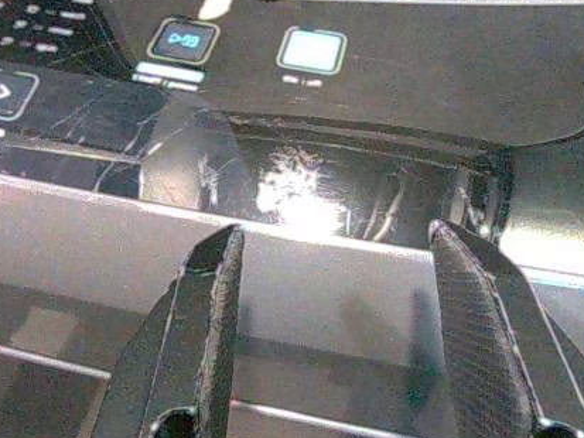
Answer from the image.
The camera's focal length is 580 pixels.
What's the difference between how far the glossy black control panel at <164, 74> is and how far the spot at <412, 280> is from the camera, in mm? Digits only.
=> 44
Estimate how far from the lens the spot at <303, 86> is. (Unit: mm) Digits only.
=> 169
Could you figure out which of the spot at <375, 270> and the spot at <482, 77> is farther away?
=> spot at <482, 77>
